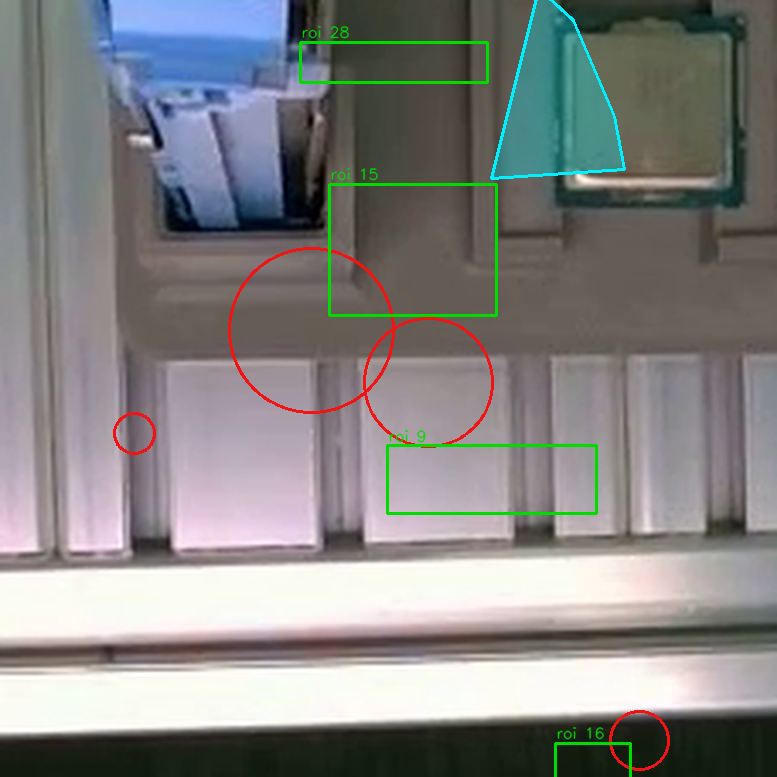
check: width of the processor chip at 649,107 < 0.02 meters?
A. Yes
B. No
B. No
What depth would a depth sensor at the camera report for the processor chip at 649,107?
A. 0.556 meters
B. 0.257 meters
B. 0.257 meters
